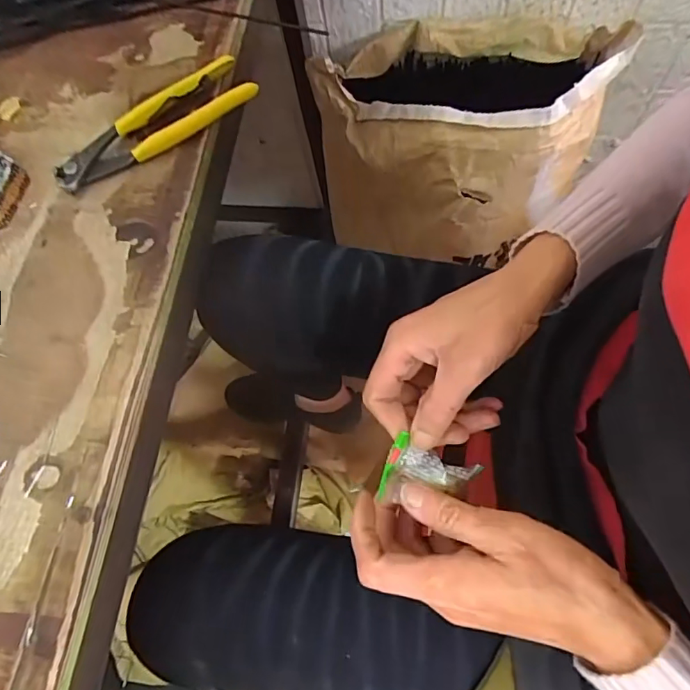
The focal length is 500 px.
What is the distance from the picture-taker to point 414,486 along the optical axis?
28.0 cm

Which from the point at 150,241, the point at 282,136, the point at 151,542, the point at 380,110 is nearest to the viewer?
the point at 150,241

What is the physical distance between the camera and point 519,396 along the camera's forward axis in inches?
16.46

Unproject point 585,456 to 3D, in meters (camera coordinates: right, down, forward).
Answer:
(0.165, 0.077, 0.341)

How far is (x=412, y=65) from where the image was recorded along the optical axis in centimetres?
68.0

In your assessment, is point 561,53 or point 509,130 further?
point 561,53

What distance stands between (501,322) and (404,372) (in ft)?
0.204

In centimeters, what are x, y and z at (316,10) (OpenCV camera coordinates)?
(-3.6, -42.0, 62.4)

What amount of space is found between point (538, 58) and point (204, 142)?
454 millimetres

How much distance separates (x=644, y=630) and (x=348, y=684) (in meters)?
0.190

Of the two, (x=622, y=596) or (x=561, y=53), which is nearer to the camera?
(x=622, y=596)

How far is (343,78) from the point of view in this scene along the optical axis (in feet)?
2.187

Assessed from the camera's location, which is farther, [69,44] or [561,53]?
[561,53]

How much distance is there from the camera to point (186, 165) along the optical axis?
374 mm

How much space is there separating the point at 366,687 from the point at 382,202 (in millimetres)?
533

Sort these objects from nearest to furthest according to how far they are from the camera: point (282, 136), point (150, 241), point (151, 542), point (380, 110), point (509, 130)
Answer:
point (150, 241), point (509, 130), point (380, 110), point (282, 136), point (151, 542)

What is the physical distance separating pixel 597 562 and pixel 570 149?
46.6 cm

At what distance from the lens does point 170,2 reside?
0.427 m

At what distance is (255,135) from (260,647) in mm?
759

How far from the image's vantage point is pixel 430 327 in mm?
286

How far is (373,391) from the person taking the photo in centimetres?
30.1

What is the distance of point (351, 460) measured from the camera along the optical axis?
93.4 cm

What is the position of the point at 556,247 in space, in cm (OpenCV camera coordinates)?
(12.5, -5.7, 29.4)
